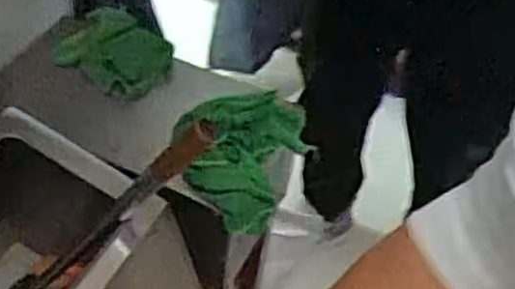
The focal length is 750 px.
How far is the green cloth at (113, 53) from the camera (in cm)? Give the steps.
Edge pixels: (76, 25), (165, 79)
True size ≈ 14.9 cm
Size in the image = √((165 − 76)² + (79 − 25)²) = 104 px
Distance from the camera = focal length × true size / size in the image = 750 × 14.9 / 104 = 107.5 cm
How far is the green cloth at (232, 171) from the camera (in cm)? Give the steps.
Edge pixels: (240, 94), (240, 234)
True size ≈ 17.6 cm
Size in the image = 234 − 94 = 140 px
Distance from the camera = focal length × true size / size in the image = 750 × 17.6 / 140 = 94.3 cm
